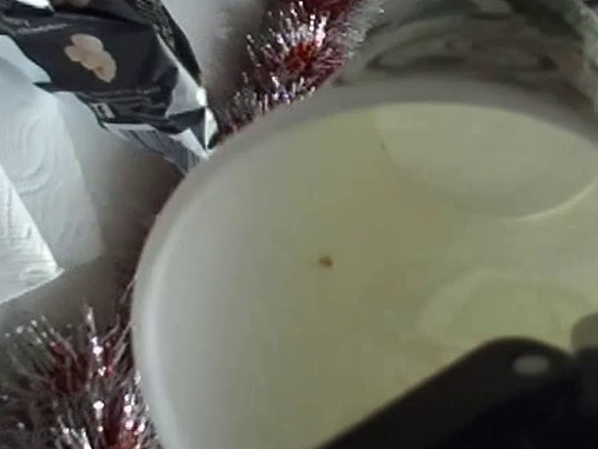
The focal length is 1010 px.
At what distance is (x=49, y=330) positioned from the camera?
36.8cm

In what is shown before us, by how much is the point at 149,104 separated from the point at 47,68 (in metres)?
0.038

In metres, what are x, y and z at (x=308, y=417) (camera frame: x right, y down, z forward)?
(0.002, 0.034, 0.183)

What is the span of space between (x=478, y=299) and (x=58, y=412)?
18.5 centimetres

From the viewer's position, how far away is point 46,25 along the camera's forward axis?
1.146ft

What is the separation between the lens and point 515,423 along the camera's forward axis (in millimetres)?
109

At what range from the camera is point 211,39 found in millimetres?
641

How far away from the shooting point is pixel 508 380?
114mm

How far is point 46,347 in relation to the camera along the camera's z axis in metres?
0.363

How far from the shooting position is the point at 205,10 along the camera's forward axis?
644 millimetres

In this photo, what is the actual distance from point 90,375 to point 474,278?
0.191 meters

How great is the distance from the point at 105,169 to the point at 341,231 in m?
0.283

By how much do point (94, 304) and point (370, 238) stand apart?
0.796ft

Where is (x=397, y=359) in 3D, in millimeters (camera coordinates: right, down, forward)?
(19, 25, 191)

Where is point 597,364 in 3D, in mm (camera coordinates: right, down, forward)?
(38, 18, 125)

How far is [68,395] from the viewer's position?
0.348 m

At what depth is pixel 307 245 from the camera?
0.614 ft
